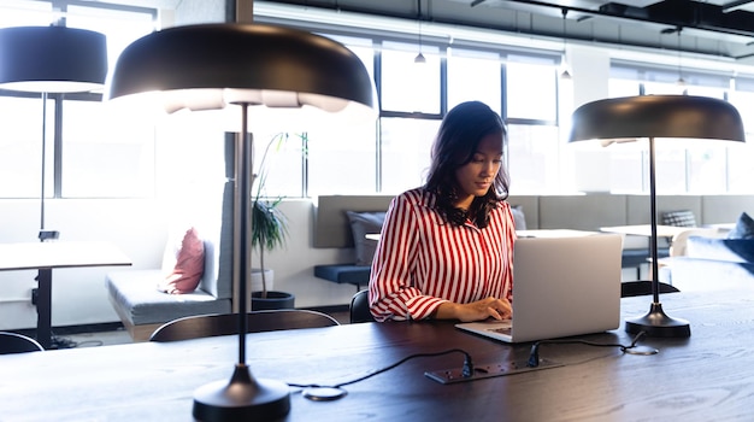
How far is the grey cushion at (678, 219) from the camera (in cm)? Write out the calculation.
Edges: (660, 218), (695, 218)
Actual size ≈ 40.2 cm
Size in the image = 695 − 660 = 35 px
Focal length ≈ 660 px
Depth = focal length × actual size ÷ size in the image = 660 × 40.2 ÷ 35 = 758.1 cm
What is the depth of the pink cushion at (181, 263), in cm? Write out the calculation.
Edges: (189, 224), (177, 294)
Actual size ≈ 42.0 cm
Size in the image = √((189 − 177)² + (294 − 224)²) = 71 px
Depth = focal length × actual size ÷ size in the image = 660 × 42.0 ÷ 71 = 390.4 cm
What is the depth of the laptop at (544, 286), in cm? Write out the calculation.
Edges: (456, 325), (620, 325)
Actual size ≈ 35.3 cm
Size in the image = 620 − 456 = 164 px
Depth = focal length × actual size ÷ size in the image = 660 × 35.3 ÷ 164 = 142.1 cm
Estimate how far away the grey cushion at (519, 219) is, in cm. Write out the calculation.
Edges: (516, 205), (522, 230)
Actual size ≈ 24.5 cm
Size in the image = √((522 − 516)² + (230 − 205)²) = 26 px
Depth = focal length × actual size ÷ size in the image = 660 × 24.5 ÷ 26 = 621.9 cm
